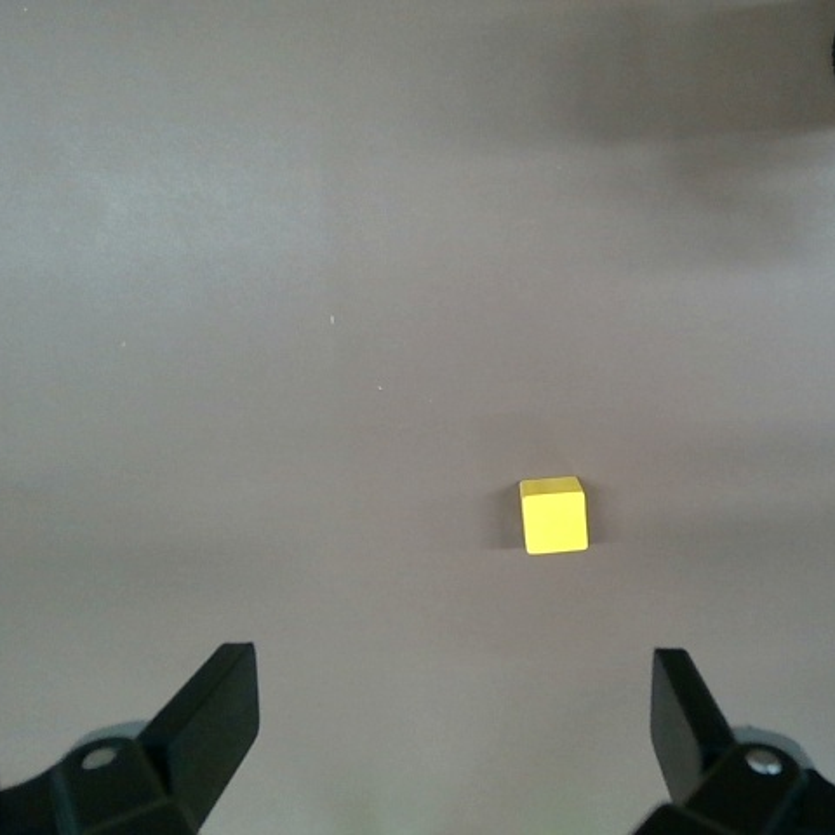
[request] Can you see if the block located at (552, 515) is left of the fingertips?
[reply] Nope.
[request] How far ahead of your fingertips is the block located at (552, 515), counting only the way the gripper faces? Measure in cm. Round it.
[reply] 37 centimetres.
